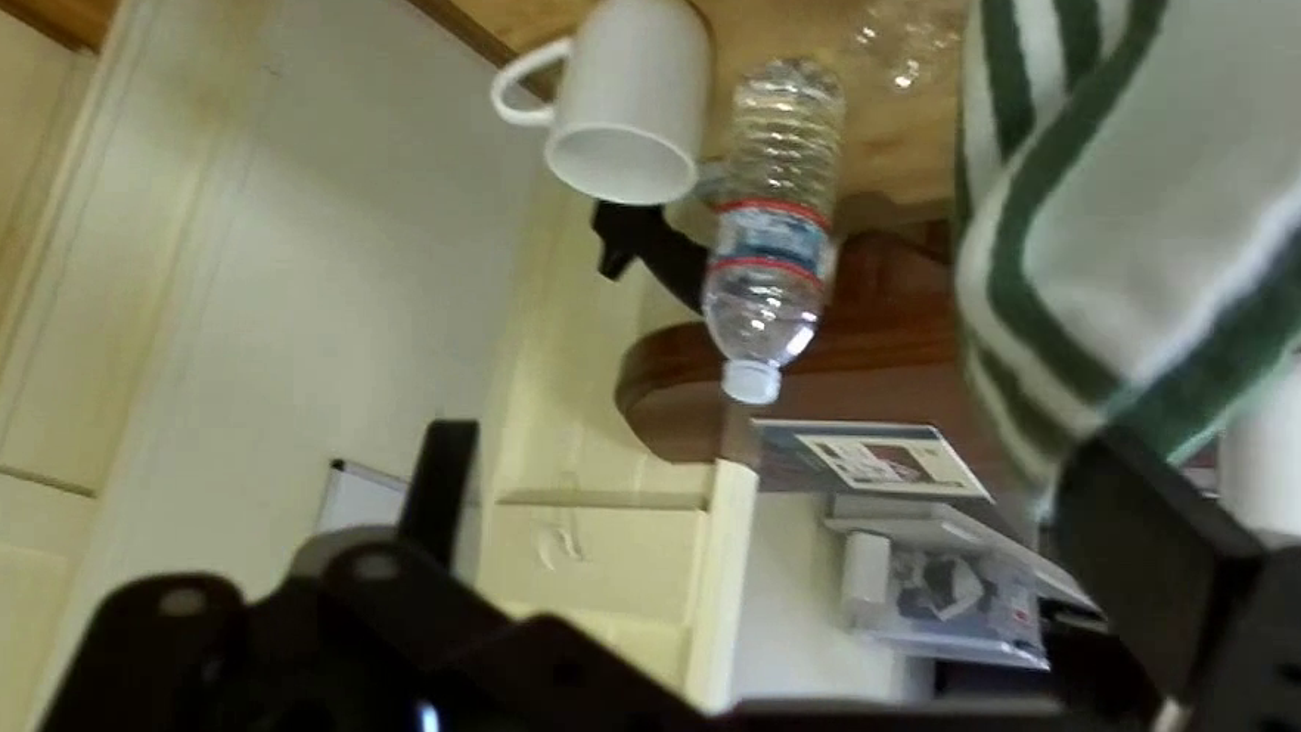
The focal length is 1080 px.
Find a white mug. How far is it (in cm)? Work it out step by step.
Location: (630, 95)
Opposite edges: (545, 164), (711, 51)
Size in pixels = √((711 - 545)² + (164 - 51)²) = 201 px
Actual size ≈ 11.0 cm
Distance from the camera = focal length · actual size / size in pixels = 1080 · 11.0 / 201 = 59.1 cm
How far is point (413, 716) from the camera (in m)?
0.100
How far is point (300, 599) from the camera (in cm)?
11.6
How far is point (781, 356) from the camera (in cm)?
57.6
